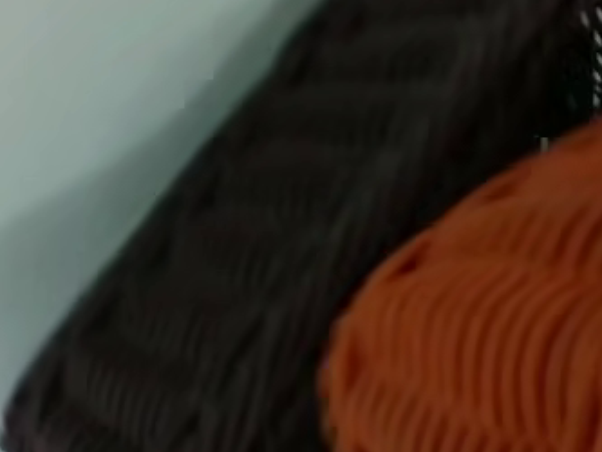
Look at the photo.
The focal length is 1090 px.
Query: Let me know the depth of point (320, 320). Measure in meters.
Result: Around 0.210 meters
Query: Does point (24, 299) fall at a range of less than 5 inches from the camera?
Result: No
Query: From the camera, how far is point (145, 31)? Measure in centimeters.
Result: Around 27.3 centimeters
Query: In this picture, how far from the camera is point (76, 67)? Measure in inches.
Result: Around 10.2 inches
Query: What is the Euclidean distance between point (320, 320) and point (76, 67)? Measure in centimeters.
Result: Around 9.3 centimeters
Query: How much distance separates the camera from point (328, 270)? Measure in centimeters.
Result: Around 21.3 centimeters
